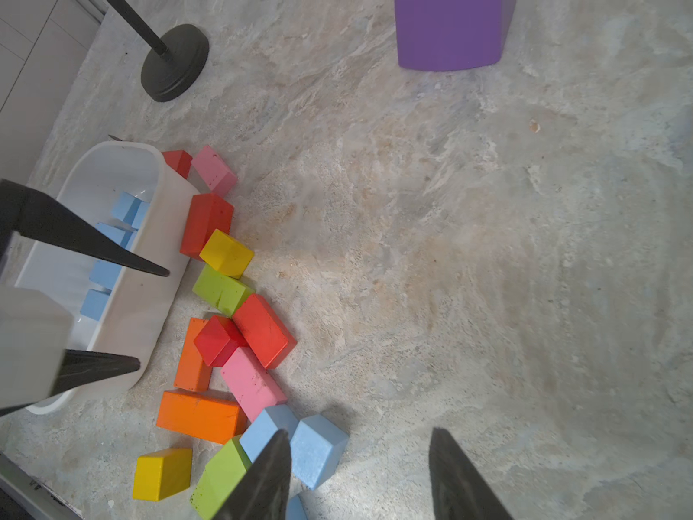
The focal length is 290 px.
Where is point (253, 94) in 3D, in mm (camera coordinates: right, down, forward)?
(-115, -191, 381)

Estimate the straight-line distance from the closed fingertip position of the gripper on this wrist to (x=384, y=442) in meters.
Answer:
0.134

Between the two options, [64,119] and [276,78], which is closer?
[276,78]

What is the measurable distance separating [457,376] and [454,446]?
13.3cm

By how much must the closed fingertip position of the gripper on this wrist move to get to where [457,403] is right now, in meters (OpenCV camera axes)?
(0.073, 0.038, 0.103)

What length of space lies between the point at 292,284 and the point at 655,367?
0.263 metres

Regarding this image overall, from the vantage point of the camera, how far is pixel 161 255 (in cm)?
29.5

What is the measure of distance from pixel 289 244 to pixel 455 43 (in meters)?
0.223

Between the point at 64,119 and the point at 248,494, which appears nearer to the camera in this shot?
the point at 248,494

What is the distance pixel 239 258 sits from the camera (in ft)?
0.954

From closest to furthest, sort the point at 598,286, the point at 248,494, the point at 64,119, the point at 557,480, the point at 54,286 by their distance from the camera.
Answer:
the point at 248,494
the point at 557,480
the point at 598,286
the point at 54,286
the point at 64,119

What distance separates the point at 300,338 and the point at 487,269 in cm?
16.3

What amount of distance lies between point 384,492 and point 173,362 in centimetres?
23.5

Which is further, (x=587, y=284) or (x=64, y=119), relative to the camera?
(x=64, y=119)

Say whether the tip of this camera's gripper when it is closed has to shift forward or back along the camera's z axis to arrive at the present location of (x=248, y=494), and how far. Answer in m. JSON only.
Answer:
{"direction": "back", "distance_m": 0.026}

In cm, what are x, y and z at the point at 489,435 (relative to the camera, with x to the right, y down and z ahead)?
(9.5, 10.8, 18.2)

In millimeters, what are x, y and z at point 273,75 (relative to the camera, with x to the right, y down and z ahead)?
(-89, -212, 377)

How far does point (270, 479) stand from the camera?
0.071 meters

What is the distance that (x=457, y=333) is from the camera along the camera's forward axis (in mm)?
208

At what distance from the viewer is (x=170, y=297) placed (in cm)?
31.6

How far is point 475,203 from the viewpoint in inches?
9.11

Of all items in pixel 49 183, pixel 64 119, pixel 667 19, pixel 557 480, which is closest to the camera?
pixel 557 480

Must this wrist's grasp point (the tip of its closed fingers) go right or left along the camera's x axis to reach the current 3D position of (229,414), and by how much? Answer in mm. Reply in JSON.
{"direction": "left", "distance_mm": 103}

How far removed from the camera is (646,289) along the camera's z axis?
174 mm

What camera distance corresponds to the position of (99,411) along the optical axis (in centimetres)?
32.4

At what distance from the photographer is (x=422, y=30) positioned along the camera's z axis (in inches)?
10.24

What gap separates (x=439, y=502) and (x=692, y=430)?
0.589 ft
